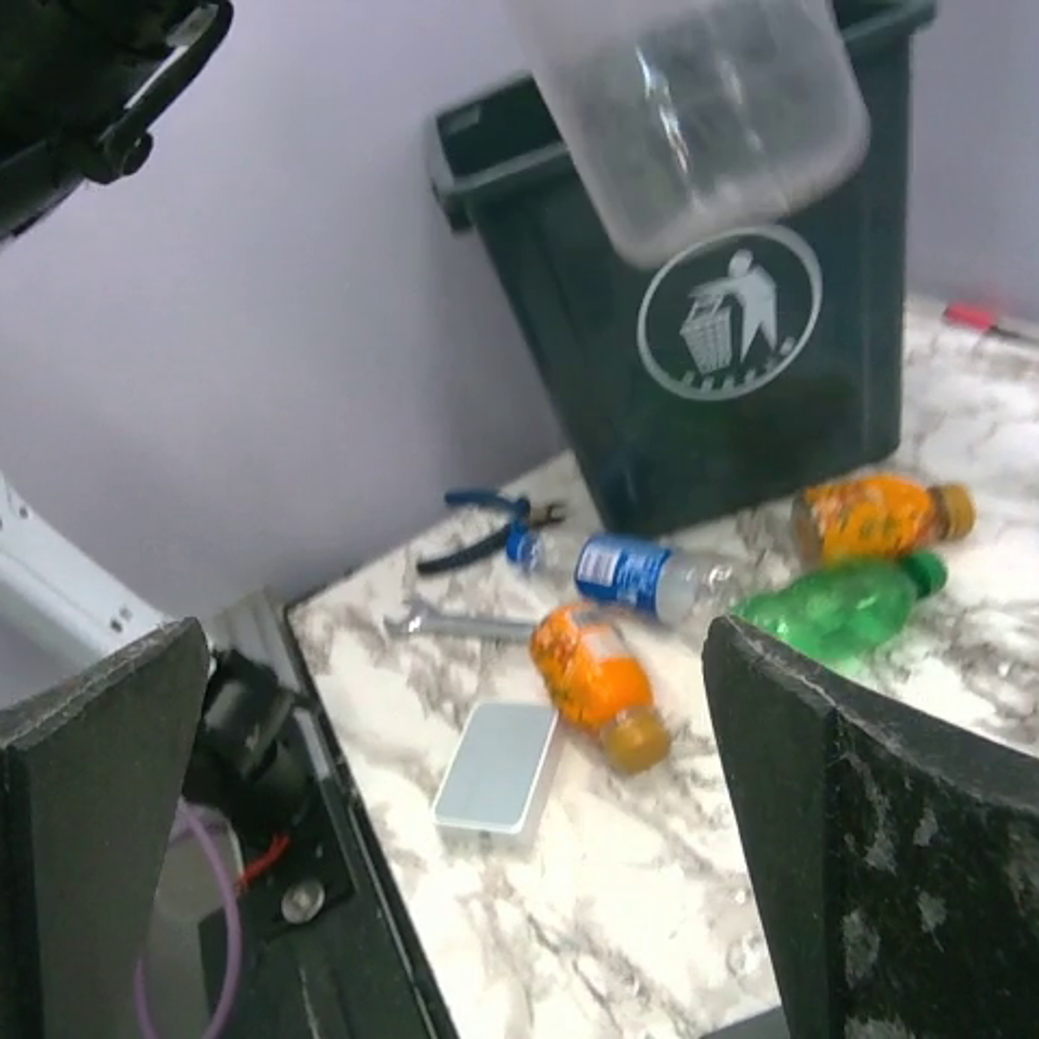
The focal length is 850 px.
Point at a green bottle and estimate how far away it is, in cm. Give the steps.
Location: (840, 611)
Endpoints: (830, 569), (864, 652)
Apparent size = sqrt((864 - 830)^2 + (652 - 569)^2) = 90 px
Real size: about 6.0 cm
Distance = focal length * real size / apparent size = 850 * 6.0 / 90 = 56.7 cm
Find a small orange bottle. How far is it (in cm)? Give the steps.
Location: (596, 680)
Endpoints: (550, 616), (652, 764)
Apparent size = sqrt((652 - 550)^2 + (764 - 616)^2) = 180 px
Real size: about 12.1 cm
Distance = focal length * real size / apparent size = 850 * 12.1 / 180 = 57.1 cm
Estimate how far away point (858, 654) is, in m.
0.57
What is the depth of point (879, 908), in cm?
8.2
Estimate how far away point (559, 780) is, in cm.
58.2
